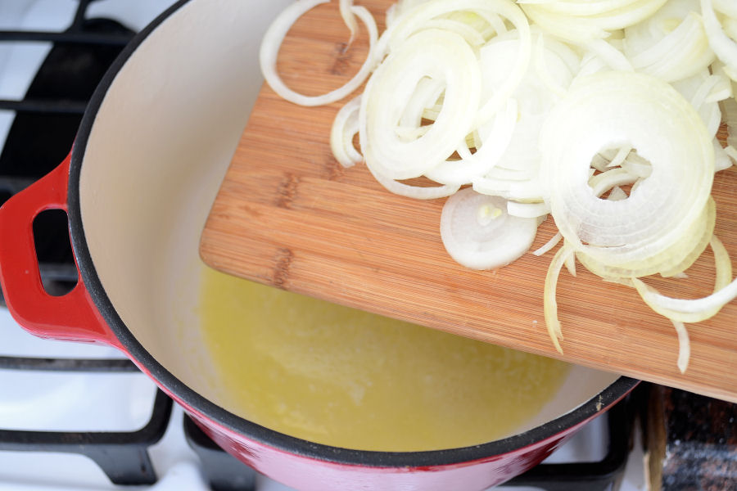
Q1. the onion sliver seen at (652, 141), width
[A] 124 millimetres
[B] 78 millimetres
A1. [B] 78 millimetres

